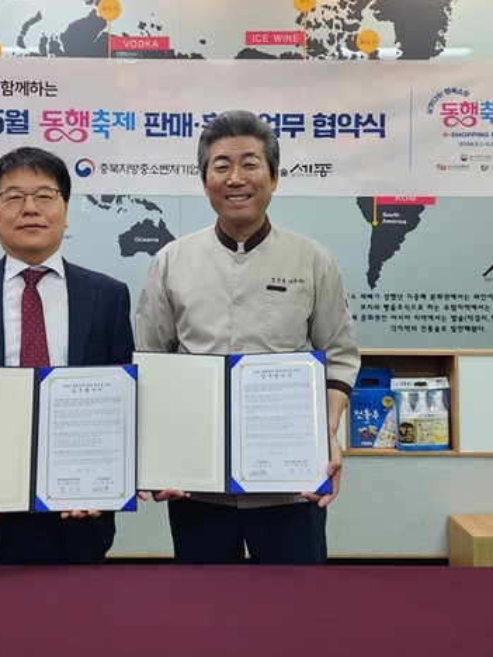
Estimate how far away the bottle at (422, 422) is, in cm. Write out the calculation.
Edges: (423, 389), (424, 447)
Actual size ~ 25.7 cm
Apparent size = sqrt((424 - 423)**2 + (447 - 389)**2) = 58 px
Focal length ~ 840 px
Distance from the camera = focal length * actual size / apparent size = 840 * 25.7 / 58 = 372.2 cm
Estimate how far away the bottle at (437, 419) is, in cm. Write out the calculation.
Edges: (438, 388), (440, 450)
Actual size ~ 27.4 cm
Apparent size = sqrt((440 - 438)**2 + (450 - 388)**2) = 62 px
Distance from the camera = focal length * actual size / apparent size = 840 * 27.4 / 62 = 371.2 cm
